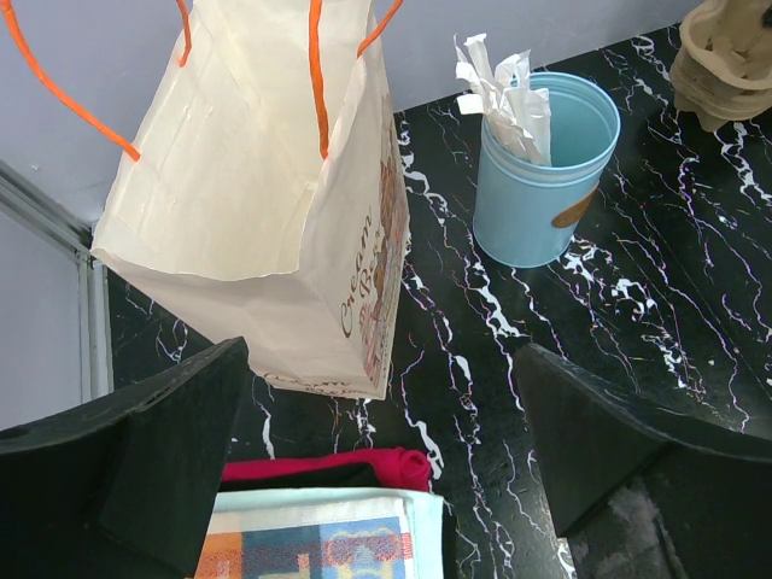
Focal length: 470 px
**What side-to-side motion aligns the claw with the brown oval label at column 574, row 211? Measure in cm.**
right 16.4 centimetres

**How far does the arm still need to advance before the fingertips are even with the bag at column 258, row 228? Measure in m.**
about 0.229 metres

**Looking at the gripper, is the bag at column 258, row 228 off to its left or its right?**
left

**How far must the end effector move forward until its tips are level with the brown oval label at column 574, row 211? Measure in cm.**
about 24.0 centimetres

